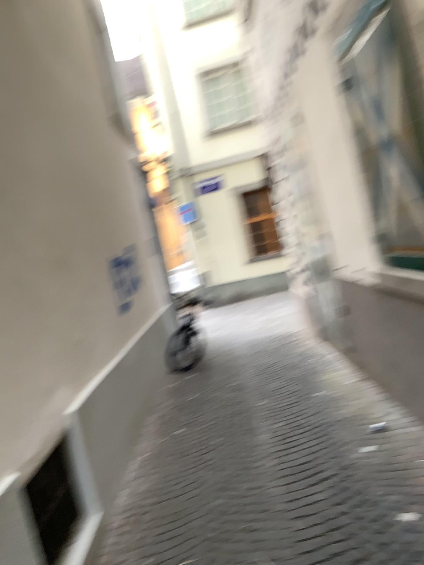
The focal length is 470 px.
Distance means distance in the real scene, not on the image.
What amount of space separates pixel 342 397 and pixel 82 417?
91.2 inches

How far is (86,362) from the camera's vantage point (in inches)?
123

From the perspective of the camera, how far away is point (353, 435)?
3.30 m

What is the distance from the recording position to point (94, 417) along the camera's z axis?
2.87 m

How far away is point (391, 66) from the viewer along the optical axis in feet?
8.21

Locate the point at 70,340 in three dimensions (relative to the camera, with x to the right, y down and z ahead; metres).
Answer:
(-0.87, 0.36, 2.91)

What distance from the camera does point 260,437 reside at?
12.0 ft

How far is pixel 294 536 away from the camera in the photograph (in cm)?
238

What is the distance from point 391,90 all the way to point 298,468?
232 centimetres

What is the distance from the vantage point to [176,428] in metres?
4.11

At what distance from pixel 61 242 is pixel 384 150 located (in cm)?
211

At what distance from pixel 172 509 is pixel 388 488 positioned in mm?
1239

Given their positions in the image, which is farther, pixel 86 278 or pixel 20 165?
pixel 86 278

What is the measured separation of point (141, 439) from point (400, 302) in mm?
2316

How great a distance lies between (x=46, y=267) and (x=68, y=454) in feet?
3.46

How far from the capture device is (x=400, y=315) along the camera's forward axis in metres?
3.26

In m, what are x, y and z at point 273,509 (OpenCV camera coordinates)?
(0.34, 1.27, 2.64)

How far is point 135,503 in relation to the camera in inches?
116

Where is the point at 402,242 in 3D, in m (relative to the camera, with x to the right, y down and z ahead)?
(1.15, -0.23, 2.88)
